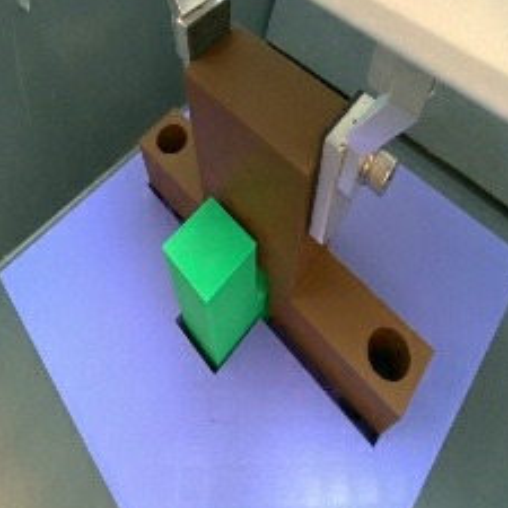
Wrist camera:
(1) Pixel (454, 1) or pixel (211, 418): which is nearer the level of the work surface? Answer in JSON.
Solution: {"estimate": "pixel (211, 418)"}
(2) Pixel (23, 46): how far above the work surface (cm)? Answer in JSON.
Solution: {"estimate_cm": 4.0}
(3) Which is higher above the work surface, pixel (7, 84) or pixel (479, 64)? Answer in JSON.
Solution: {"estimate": "pixel (479, 64)"}
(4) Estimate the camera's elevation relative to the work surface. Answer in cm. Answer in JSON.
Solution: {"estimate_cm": 18.3}
